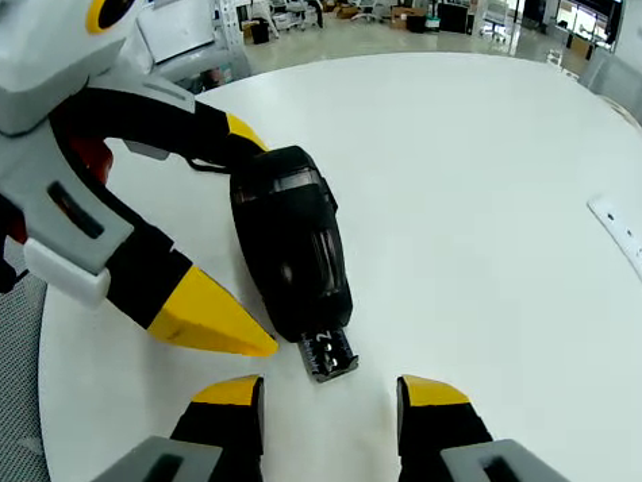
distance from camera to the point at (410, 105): 0.319 metres
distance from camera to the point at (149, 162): 0.301 metres
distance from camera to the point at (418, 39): 2.979 metres
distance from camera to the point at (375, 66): 0.416 metres
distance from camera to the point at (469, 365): 0.140 metres
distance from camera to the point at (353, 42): 2.922 metres
